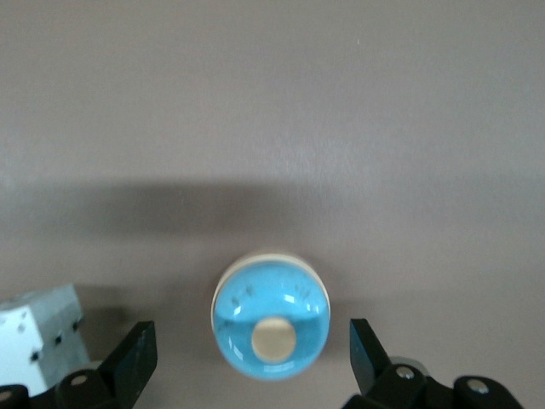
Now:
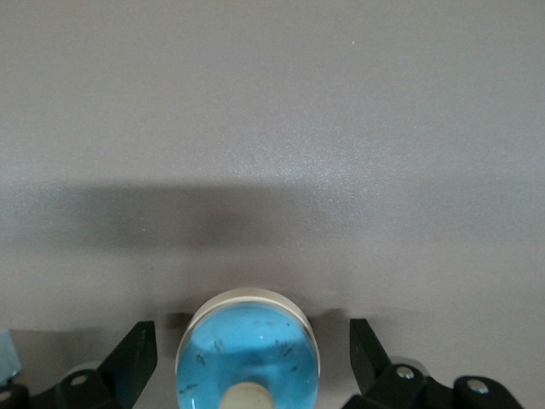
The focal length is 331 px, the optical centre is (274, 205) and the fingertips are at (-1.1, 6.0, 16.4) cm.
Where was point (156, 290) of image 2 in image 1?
[182, 268]
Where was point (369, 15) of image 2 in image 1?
[372, 17]
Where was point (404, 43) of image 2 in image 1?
[402, 41]
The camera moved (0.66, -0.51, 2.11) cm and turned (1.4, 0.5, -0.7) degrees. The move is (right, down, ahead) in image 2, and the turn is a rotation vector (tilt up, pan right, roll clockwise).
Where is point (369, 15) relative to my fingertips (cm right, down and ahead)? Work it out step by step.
In image 1: (372, 17)
Lens distortion: small
With the camera's turn undone = (372, 17) rotated by (-1.4, -0.5, 0.7) degrees = (370, 29)
Shift in y = 29 - 15 = 14 px
Pixels from centre = 29 - 205 = -176 px
Depth = (focal length * move down - pixels from centre * move ahead) / shift = (331 * (-0.51) - (-176) * 2.11) / 14 = (-168.81 - (-371.36)) / 14 = 202.55 / 14 = 14.5 cm
Right of the camera ~ 4.2 cm
Down from the camera ~ -8.5 cm
From the fingertips = (right, down, depth) - fingertips = (4.2, -8.5, 14.5) - (-1.1, 6.0, 16.4) = (5.3, -14.5, -1.9) cm
Would the fingertips close on that exact spot? no
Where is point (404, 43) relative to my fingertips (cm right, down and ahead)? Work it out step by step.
In image 1: (402, 41)
Lens distortion: small
With the camera's turn undone = (402, 41) rotated by (-1.4, -0.5, 0.7) degrees = (399, 53)
Shift in y = 53 - 43 = 10 px
Pixels from centre = 53 - 205 = -152 px
Depth = (focal length * move down - pixels from centre * move ahead) / shift = (331 * (-0.51) - (-152) * 2.11) / 10 = (-168.81 - (-320.72)) / 10 = 151.91 / 10 = 15.2 cm
Right of the camera ~ 6.0 cm
Down from the camera ~ -7.6 cm
From the fingertips = (right, down, depth) - fingertips = (6.0, -7.6, 15.2) - (-1.1, 6.0, 16.4) = (7.1, -13.6, -1.2) cm
Would the fingertips close on that exact spot? no
